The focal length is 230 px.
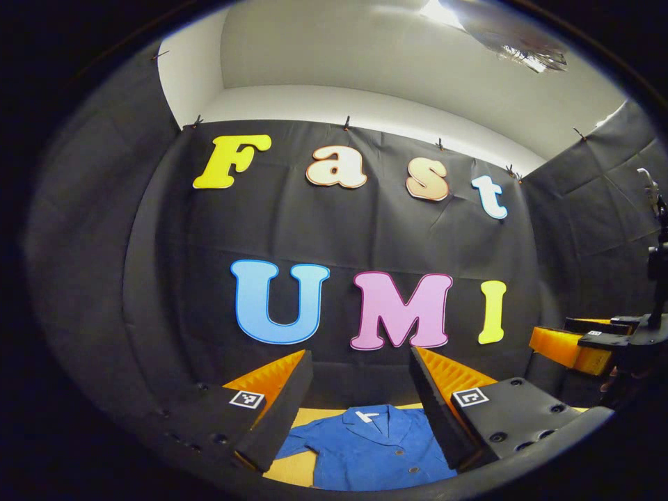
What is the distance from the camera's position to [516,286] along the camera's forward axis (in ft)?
2.363

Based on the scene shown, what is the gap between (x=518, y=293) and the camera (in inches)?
28.03

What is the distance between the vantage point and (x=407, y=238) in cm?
75.1

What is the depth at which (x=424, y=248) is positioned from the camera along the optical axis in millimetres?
745

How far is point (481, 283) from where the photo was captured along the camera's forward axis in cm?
71.9

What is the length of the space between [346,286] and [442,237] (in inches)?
16.17

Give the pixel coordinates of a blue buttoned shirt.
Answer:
(369,449)

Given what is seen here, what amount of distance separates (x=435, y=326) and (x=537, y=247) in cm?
76.6

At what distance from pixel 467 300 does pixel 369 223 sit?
49.6cm

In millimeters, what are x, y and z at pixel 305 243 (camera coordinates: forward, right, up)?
(736, -94, 25)

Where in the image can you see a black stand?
(661,258)

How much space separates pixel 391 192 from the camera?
2.592 feet

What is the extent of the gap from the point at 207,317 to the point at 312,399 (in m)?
0.513

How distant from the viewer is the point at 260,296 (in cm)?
70.0

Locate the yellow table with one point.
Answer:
[292,470]

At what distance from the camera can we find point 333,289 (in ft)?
2.331

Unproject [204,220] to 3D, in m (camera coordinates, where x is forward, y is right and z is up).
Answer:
(0.750, -0.503, 0.135)
